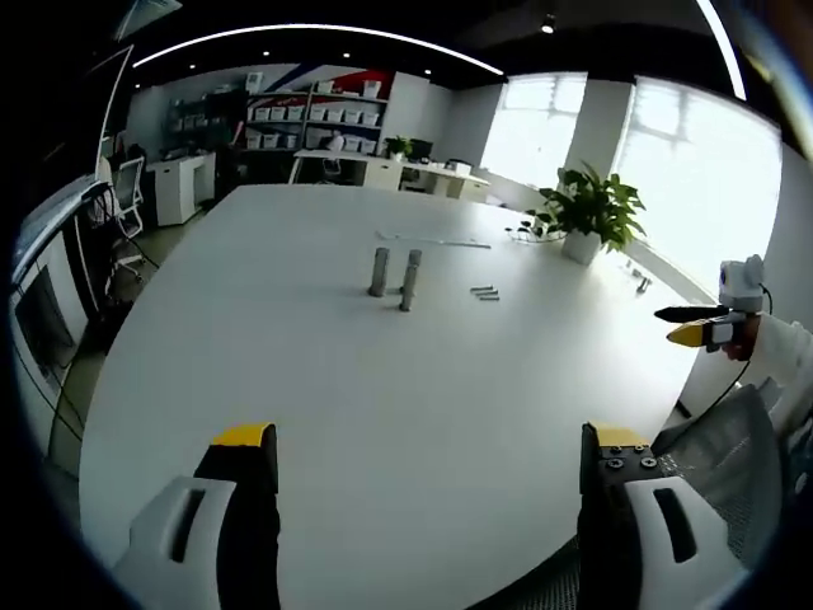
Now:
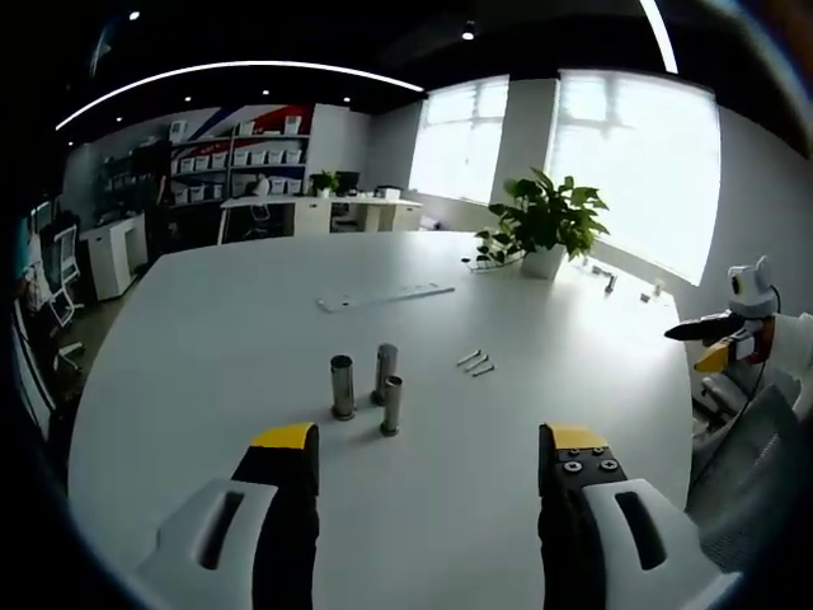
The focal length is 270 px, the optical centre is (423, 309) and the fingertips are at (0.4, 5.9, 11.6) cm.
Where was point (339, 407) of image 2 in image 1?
[374, 289]
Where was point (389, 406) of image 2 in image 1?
[408, 285]
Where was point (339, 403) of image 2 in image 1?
[375, 287]
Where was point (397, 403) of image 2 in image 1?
[412, 283]
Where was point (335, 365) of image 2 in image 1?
[378, 255]
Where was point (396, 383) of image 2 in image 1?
[415, 265]
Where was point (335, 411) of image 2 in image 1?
[371, 291]
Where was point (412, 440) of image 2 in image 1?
[418, 320]
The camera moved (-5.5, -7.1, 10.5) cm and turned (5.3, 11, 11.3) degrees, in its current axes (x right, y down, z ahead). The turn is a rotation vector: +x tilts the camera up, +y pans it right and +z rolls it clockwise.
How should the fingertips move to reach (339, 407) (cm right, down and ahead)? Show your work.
In image 1: (374, 289)
Lens distortion: too large to triangulate
Estimated depth: about 23.2 cm
Right of the camera: about -7.8 cm
Down from the camera: about 9.1 cm
Offset = (right, down, depth) - fingertips = (-7.8, 9.1, 23.2) - (0.4, 5.9, 11.6) = (-8.2, 3.2, 11.6) cm
Between the fingers? no
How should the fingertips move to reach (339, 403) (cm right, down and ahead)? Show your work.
In image 1: (375, 287)
Lens distortion: too large to triangulate
Estimated depth: about 23.0 cm
Right of the camera: about -7.7 cm
Down from the camera: about 8.6 cm
Offset = (right, down, depth) - fingertips = (-7.7, 8.6, 23.0) - (0.4, 5.9, 11.6) = (-8.1, 2.7, 11.4) cm
Between the fingers? no
